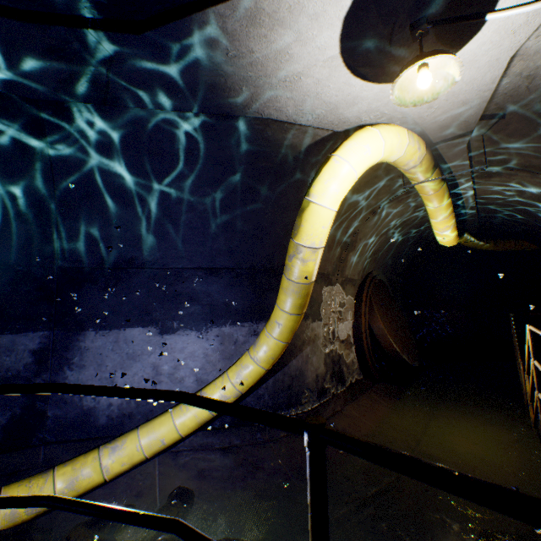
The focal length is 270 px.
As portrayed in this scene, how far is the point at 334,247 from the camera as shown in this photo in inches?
220

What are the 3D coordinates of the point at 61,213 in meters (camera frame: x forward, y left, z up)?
(3.88, 3.00, 0.82)

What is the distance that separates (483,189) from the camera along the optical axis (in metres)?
5.39

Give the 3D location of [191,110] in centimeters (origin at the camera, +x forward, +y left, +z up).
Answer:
(298, 87, 176)

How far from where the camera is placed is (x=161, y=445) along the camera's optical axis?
3.61 metres

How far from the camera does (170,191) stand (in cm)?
396

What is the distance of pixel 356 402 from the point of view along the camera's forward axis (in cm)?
595

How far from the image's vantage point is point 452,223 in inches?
206

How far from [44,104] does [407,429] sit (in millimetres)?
7514

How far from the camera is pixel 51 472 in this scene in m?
3.19

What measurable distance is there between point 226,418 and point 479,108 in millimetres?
5303

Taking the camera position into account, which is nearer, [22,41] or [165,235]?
[22,41]

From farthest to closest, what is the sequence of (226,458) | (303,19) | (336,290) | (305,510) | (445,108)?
(336,290) > (226,458) > (305,510) > (445,108) > (303,19)

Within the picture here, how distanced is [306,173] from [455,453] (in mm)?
5378

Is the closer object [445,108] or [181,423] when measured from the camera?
[445,108]

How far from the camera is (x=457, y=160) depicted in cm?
411

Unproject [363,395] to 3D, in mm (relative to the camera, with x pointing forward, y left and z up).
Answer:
(6391, -2207, -2946)

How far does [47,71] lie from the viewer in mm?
2459

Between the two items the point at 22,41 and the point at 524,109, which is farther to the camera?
the point at 524,109

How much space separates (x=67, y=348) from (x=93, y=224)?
6.24 ft

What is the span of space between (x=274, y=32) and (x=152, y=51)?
1035 millimetres

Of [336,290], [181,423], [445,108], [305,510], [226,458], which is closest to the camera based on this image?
[445,108]

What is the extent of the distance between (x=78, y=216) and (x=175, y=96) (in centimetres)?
238
